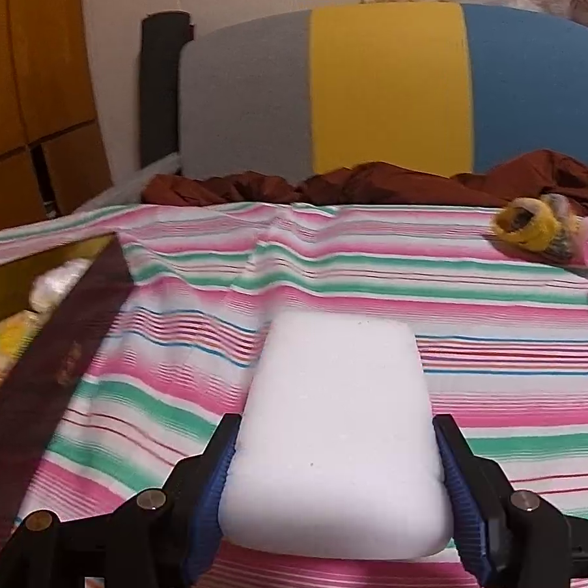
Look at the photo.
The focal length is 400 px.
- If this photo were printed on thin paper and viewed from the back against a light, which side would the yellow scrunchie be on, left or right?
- left
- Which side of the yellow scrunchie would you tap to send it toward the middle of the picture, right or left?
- right
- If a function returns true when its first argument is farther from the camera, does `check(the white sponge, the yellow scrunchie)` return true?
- no
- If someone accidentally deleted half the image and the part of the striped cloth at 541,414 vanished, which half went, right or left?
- right
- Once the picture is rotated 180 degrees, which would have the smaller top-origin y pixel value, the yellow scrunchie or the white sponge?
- the white sponge
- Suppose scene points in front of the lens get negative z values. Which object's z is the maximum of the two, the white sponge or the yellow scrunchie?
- the white sponge
